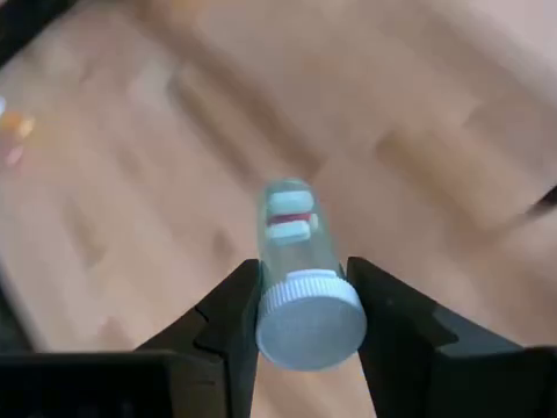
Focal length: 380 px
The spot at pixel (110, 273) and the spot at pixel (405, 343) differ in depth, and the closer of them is the spot at pixel (405, 343).
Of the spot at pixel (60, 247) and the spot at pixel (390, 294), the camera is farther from the spot at pixel (60, 247).
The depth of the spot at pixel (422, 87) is 42 cm.
